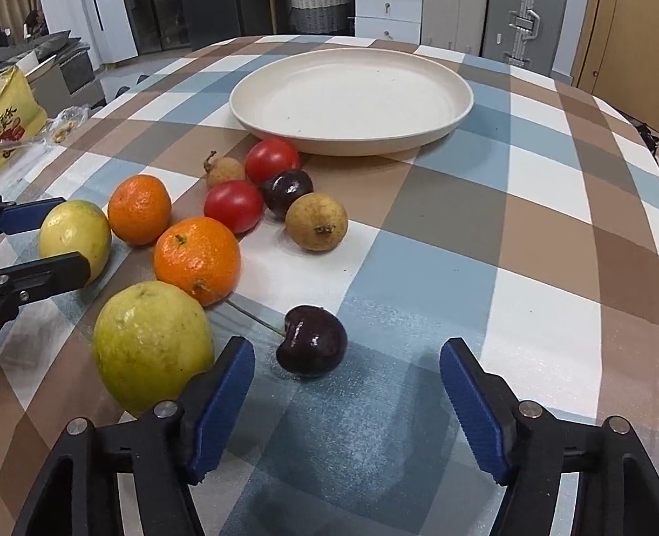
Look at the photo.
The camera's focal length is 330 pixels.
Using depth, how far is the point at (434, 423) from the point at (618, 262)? 15.7 centimetres
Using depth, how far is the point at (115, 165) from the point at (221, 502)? 28.0 centimetres
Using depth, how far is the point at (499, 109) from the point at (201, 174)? 27.0 centimetres
